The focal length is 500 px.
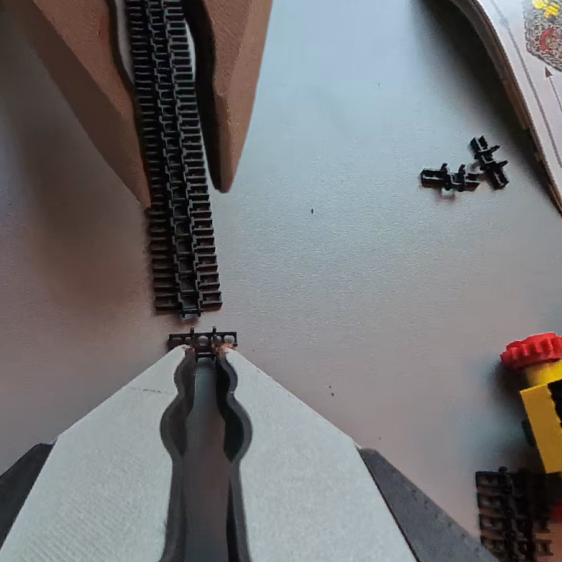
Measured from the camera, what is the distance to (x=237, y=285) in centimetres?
16.7

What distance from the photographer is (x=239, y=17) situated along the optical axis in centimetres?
13.2

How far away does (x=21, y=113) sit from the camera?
0.177m

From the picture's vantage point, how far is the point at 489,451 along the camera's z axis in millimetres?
160

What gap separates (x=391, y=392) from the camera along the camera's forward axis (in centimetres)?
16.2

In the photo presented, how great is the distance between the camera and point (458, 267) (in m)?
0.189
